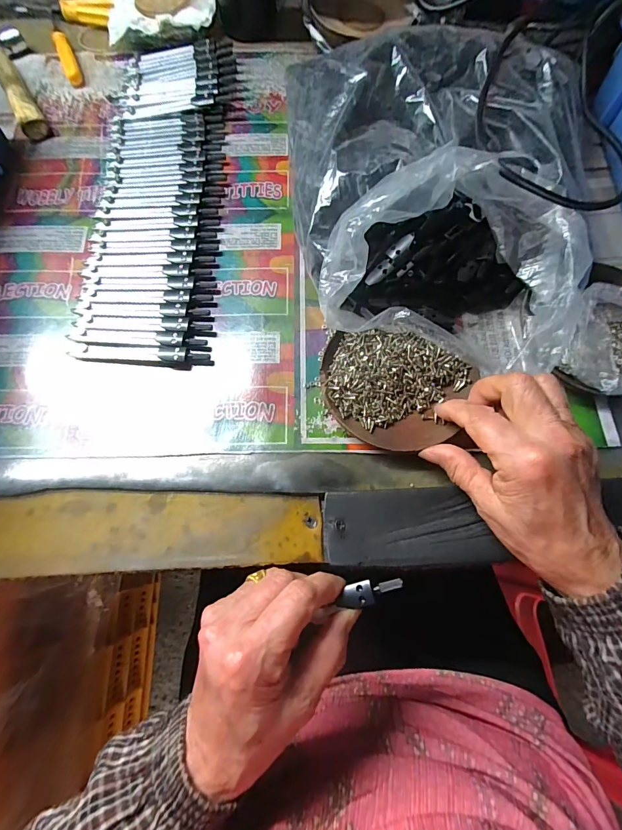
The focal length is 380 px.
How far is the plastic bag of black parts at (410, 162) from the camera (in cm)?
30.1
